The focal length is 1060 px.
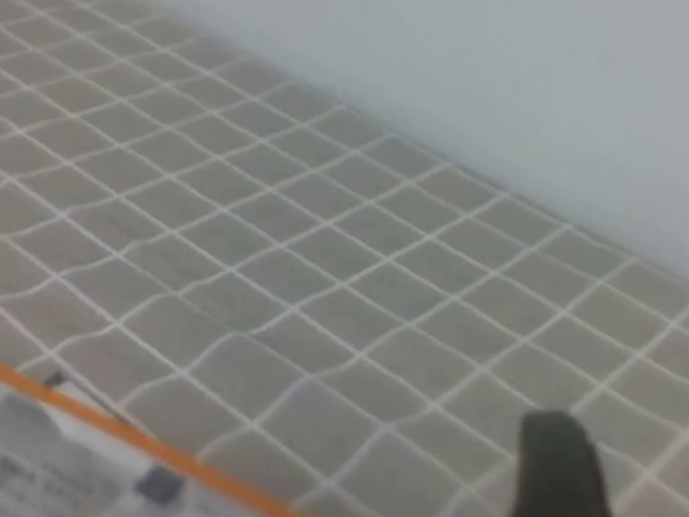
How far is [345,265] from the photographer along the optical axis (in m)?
0.606

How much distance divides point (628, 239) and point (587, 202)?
3.4 cm

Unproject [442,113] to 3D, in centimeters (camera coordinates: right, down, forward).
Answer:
(6.6, -9.7, 71.4)

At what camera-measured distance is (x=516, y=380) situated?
1.770ft

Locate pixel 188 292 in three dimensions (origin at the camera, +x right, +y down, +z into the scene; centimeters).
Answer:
(-8.3, 1.8, 56.8)

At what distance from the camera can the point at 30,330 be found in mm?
526

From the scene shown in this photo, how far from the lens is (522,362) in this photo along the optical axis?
55.1 centimetres

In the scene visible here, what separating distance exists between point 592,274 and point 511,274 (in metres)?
0.051

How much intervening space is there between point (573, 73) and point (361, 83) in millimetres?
171

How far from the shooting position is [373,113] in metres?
0.755

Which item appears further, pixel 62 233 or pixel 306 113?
pixel 306 113

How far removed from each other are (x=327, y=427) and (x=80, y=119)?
1.051 ft

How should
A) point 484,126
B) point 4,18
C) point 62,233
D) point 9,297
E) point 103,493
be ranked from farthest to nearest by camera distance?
point 4,18 → point 484,126 → point 62,233 → point 9,297 → point 103,493

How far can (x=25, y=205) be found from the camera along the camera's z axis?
0.617m

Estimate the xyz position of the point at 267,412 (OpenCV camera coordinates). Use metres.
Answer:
(-0.036, 0.072, 0.498)

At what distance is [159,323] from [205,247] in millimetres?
74

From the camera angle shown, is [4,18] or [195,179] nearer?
[195,179]

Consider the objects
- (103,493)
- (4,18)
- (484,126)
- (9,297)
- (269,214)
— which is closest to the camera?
(103,493)

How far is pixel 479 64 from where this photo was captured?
0.679 metres

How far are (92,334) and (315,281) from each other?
0.125 metres

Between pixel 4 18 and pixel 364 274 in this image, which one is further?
pixel 4 18

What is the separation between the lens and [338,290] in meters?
0.586

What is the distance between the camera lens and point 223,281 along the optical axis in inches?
22.79
